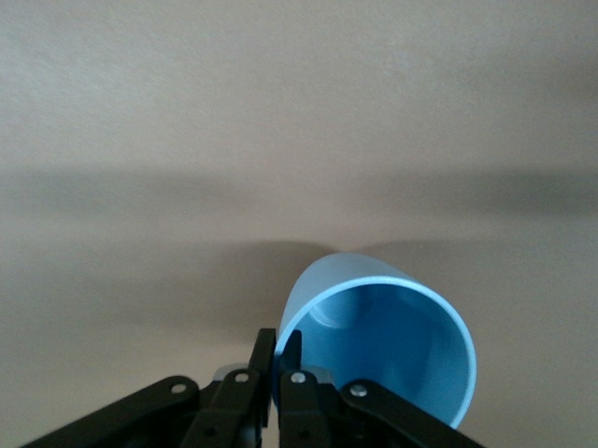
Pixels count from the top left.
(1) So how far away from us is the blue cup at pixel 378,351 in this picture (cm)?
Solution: Somewhere near 20.5 cm.
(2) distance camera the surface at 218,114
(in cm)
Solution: It's 22.6 cm away.
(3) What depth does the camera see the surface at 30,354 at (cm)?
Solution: Somewhere near 27.1 cm.
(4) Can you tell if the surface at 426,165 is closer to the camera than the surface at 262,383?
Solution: Nope.
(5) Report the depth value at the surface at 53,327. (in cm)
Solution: The surface at 53,327 sits about 26.5 cm away.
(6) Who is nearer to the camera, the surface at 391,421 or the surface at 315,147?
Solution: the surface at 391,421
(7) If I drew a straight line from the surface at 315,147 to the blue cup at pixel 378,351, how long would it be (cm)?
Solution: Roughly 13.0 cm.
